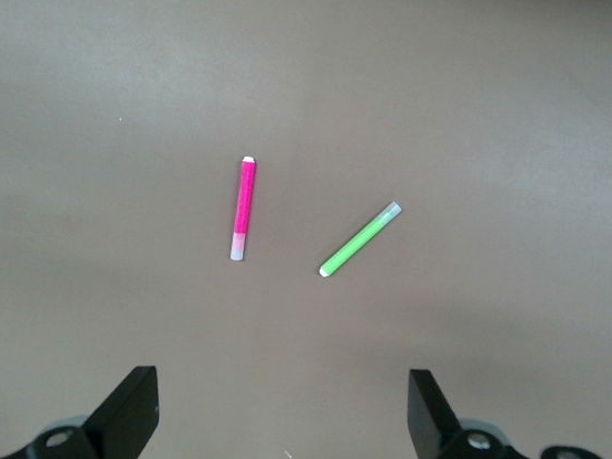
* **sensor-to-spot at pixel [42, 51] distance:** 54 cm
* **line length the spot at pixel [50, 270] to the spot at pixel [218, 226]:** 24 cm
* **sensor-to-spot at pixel [236, 225] distance:** 55 cm
* **the spot at pixel [495, 32] to the spot at pixel [105, 315] dist:** 62 cm
* **lens-to-spot at pixel [105, 315] distance:** 58 cm
* **distance camera to the spot at pixel [495, 32]:** 51 cm
